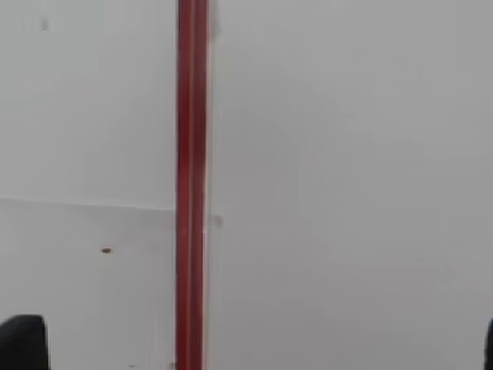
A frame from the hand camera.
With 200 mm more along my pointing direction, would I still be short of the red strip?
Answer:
nope
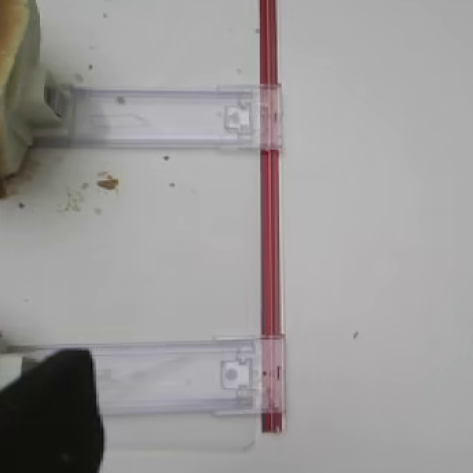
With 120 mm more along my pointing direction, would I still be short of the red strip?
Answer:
yep
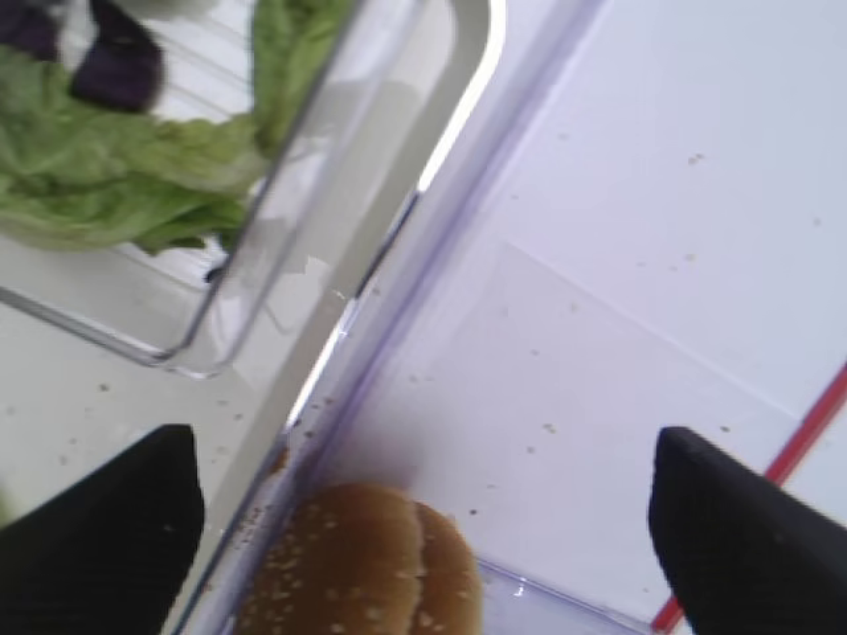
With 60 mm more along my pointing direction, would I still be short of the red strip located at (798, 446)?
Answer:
yep
